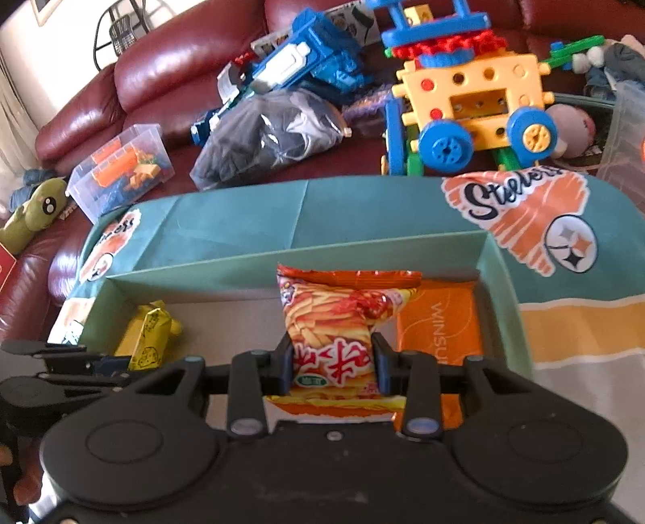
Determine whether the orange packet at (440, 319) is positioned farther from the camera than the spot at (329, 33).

No.

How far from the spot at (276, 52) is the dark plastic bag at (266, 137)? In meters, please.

It comes to 0.228 meters.

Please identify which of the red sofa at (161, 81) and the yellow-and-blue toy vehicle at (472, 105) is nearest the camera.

The yellow-and-blue toy vehicle, by the look of it.

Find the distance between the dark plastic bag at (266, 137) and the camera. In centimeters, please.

It's roughly 46.6 centimeters from the lens.

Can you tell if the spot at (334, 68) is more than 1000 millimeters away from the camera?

No.

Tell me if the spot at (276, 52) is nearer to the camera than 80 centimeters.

Yes.

